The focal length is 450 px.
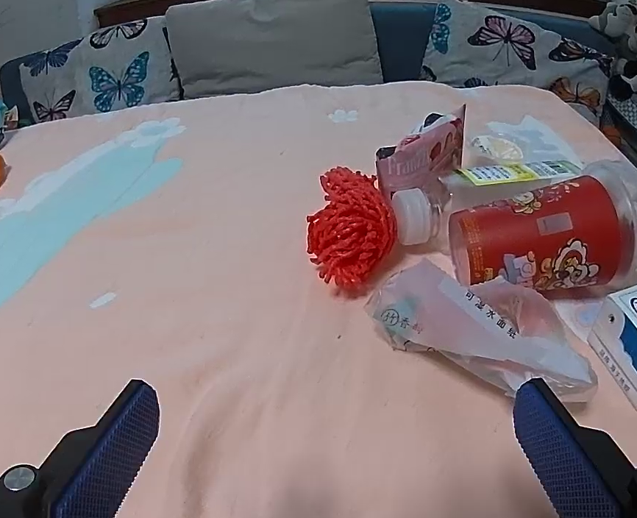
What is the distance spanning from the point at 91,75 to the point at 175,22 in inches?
11.89

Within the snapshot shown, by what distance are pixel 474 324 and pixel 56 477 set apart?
0.579 ft

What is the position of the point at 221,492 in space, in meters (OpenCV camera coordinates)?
(-0.047, 0.111, 0.193)

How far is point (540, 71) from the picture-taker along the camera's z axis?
1113 millimetres

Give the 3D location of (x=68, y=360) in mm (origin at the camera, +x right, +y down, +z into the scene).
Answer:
(-167, 67, 264)

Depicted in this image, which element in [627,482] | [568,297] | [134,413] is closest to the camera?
[627,482]

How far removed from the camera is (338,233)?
286mm

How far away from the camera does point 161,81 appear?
3.987ft

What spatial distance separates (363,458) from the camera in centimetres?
20.5

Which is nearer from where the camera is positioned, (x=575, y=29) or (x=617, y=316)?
(x=617, y=316)

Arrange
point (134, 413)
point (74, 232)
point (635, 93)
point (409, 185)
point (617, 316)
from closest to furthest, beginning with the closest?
point (134, 413) < point (617, 316) < point (409, 185) < point (74, 232) < point (635, 93)

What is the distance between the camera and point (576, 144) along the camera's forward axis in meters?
0.475

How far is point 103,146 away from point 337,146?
0.314 meters

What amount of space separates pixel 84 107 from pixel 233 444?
1.303 m

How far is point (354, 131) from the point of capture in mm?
514

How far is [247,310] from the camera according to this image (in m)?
0.294

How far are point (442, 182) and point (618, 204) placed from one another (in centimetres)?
12.7

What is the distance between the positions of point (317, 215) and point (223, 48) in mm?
1064

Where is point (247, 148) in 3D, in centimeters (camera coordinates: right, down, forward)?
(-7.9, -12.2, 49.0)

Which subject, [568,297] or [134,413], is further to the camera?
[568,297]

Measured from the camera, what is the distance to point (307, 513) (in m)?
0.184

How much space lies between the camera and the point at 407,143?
1.052 ft

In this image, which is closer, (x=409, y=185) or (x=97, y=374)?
(x=97, y=374)
